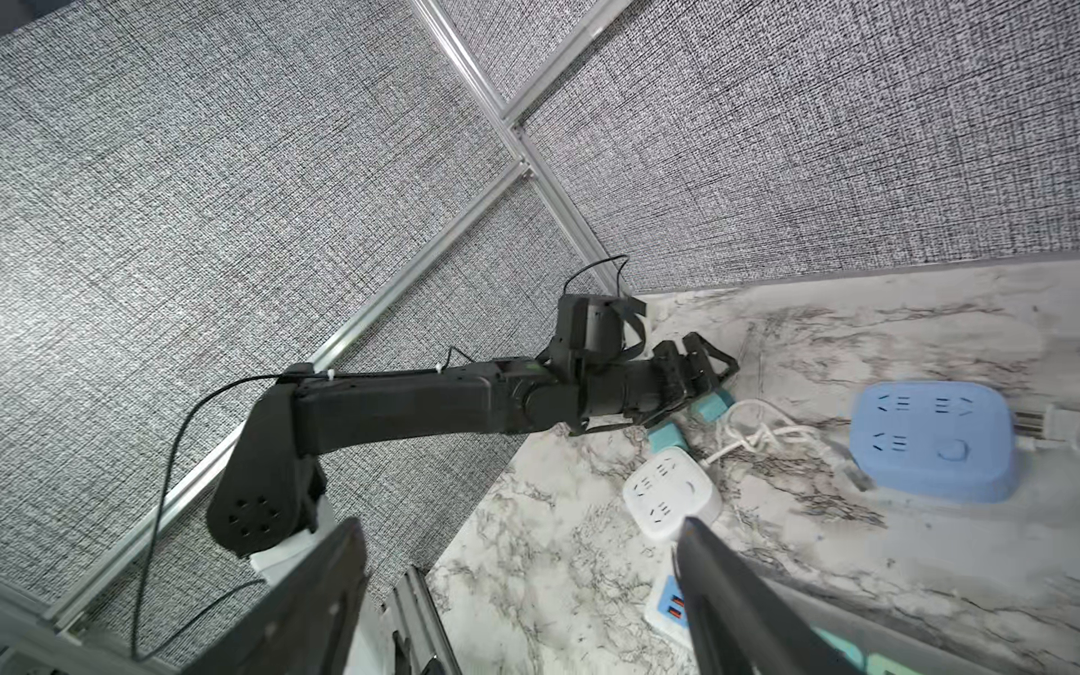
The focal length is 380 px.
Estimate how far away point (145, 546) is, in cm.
57.6
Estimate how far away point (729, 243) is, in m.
0.658
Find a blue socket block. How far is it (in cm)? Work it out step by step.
Pixel: (935, 442)
Opposite edges: (934, 381), (934, 498)
Apparent size = 498 - 381 = 117 px
True size ≈ 10.5 cm
Distance = focal length × true size / apparent size = 380 × 10.5 / 117 = 34.1 cm
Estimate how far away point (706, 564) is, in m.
0.081
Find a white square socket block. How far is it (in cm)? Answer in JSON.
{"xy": [671, 499], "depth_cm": 45.5}
